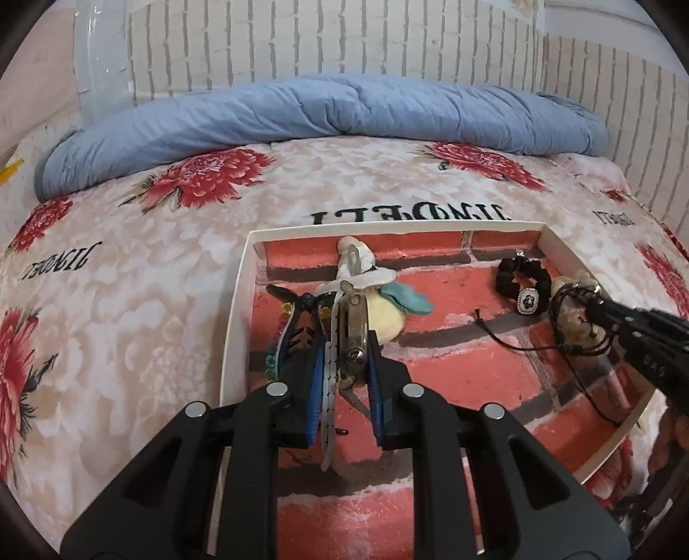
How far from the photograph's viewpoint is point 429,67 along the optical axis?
780mm

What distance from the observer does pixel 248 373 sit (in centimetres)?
15.0

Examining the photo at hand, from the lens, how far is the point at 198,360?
0.152 meters

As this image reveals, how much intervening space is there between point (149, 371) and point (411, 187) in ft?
1.207

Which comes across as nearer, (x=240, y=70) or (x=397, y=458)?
(x=397, y=458)

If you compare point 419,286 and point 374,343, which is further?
point 419,286

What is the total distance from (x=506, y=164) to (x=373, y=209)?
44.1 centimetres

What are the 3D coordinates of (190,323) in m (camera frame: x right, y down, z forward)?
(-0.116, 0.037, 0.174)

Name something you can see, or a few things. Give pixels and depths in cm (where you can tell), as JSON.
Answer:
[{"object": "rolled blue duvet", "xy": [327, 112], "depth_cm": 50.3}, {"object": "shallow white-rimmed tray", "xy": [235, 345], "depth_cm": 14.1}, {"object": "black scrunchie bracelet", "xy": [523, 284]}, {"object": "white clip", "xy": [358, 267]}, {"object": "gold-cased wristwatch", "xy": [353, 332], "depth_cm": 10.8}]

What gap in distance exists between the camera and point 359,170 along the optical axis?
39.4cm

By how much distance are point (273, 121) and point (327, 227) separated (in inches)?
16.50

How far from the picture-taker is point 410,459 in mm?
115

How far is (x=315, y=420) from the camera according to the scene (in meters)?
0.070

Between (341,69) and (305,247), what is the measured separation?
2.957 feet

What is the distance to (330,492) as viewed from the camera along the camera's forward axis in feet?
0.333

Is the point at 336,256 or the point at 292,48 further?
the point at 292,48

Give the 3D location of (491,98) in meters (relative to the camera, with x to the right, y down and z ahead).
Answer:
(0.448, -0.534, 0.582)

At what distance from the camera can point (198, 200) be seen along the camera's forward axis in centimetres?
32.6
